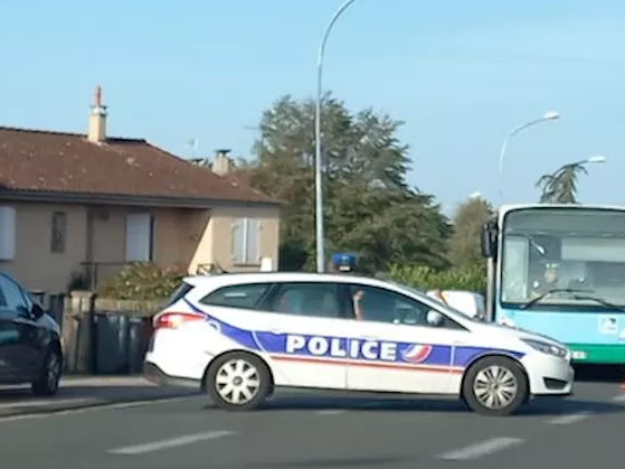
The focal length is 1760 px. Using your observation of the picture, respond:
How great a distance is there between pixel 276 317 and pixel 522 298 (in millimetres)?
9114

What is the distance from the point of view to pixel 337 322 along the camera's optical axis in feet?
67.0

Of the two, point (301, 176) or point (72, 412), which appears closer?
point (72, 412)

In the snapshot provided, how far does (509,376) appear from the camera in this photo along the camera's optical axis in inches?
805

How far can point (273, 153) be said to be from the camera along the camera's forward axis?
3000 inches

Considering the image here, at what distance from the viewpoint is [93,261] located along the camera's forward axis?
53.5 m

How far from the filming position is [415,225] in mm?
72819

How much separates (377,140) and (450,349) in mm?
54013

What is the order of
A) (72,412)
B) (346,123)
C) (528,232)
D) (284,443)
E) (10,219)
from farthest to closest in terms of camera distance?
1. (346,123)
2. (10,219)
3. (528,232)
4. (72,412)
5. (284,443)

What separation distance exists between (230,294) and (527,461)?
6052 mm

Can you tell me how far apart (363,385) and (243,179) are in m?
45.4

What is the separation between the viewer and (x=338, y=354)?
2039 cm

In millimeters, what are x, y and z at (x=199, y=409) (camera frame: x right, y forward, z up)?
(-1352, 21208, -2092)

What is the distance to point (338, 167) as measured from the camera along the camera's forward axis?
74.2m

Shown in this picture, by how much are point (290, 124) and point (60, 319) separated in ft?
156

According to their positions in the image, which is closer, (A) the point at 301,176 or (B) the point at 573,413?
(B) the point at 573,413

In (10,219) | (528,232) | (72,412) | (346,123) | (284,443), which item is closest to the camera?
(284,443)

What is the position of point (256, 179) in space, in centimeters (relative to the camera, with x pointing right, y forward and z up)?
(-235, 7466, 231)

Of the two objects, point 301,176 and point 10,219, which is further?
point 301,176

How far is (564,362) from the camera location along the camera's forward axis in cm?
2085

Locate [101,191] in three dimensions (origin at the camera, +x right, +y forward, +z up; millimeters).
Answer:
(-6253, 52603, 1258)

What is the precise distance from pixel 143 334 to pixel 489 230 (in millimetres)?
6157

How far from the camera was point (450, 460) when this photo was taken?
50.7 ft
